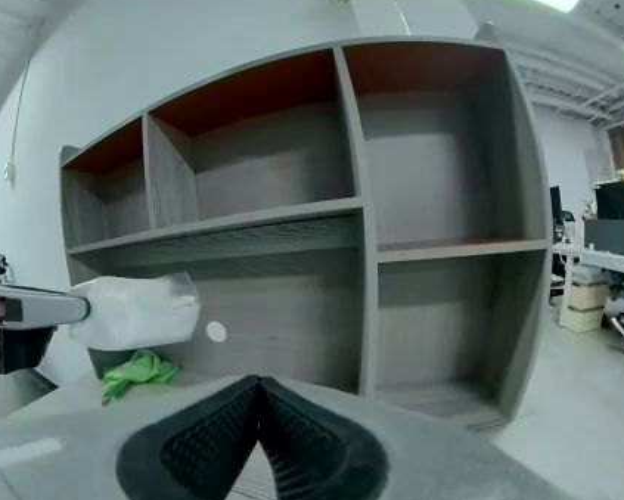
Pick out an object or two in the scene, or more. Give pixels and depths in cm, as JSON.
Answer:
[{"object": "cloth", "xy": [139, 370], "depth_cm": 37.4}, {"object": "pack", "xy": [139, 311], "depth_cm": 16.3}]

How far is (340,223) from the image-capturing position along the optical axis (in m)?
0.372

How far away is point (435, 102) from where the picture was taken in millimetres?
351

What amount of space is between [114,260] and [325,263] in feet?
1.743

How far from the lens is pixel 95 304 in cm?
14.2

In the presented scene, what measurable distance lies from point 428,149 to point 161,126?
45.8cm

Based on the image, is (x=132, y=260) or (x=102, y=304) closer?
(x=102, y=304)

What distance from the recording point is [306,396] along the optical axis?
8.5 centimetres

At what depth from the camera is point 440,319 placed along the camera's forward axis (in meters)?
0.383

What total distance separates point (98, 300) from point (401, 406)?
466mm

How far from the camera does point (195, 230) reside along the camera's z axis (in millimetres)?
291

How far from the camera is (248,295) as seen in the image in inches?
16.33

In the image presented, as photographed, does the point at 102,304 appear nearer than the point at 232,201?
Yes

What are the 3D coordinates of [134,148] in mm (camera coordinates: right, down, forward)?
(-363, -230, 363)

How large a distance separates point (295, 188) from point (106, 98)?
647 millimetres

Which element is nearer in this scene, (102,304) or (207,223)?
(102,304)

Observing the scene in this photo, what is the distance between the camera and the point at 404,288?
385mm

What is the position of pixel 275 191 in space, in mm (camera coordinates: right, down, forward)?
(-64, -107, 395)
